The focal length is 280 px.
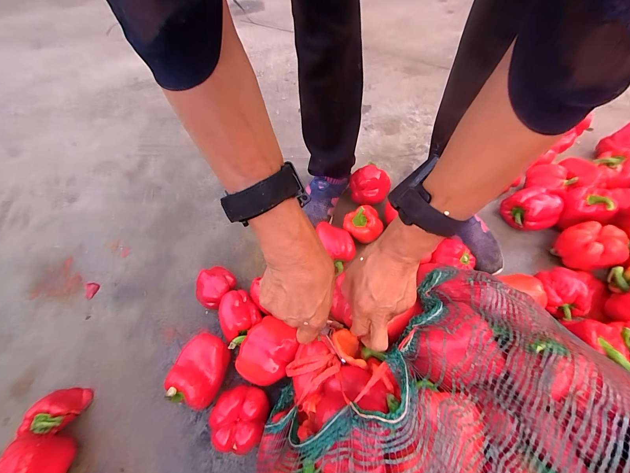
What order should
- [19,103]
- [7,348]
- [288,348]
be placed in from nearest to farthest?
1. [288,348]
2. [7,348]
3. [19,103]

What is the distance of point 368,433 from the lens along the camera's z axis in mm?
278

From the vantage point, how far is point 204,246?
62.8 centimetres

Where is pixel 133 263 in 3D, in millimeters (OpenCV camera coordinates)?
(-396, 58, 608)

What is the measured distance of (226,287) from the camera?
0.507m

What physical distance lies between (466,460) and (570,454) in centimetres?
8.5

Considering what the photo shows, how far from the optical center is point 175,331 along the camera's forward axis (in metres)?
0.519

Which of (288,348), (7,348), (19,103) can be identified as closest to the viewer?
(288,348)

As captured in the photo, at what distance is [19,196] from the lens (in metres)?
0.735

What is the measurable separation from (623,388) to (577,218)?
42.2cm

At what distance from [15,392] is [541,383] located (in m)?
0.764

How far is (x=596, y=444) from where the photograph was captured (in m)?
0.248

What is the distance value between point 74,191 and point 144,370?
0.558m

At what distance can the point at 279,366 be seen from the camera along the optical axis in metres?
0.413

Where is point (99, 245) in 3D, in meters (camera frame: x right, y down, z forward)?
(-0.489, 0.021, 0.630)

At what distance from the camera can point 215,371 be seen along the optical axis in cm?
43.8

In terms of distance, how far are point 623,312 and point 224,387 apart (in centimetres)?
65.5

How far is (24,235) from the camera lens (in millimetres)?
668

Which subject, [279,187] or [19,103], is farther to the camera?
[19,103]

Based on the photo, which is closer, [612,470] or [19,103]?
[612,470]

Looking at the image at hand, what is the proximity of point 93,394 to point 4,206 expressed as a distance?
608 millimetres

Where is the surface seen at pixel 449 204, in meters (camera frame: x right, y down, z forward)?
(0.113, -0.027, 0.238)
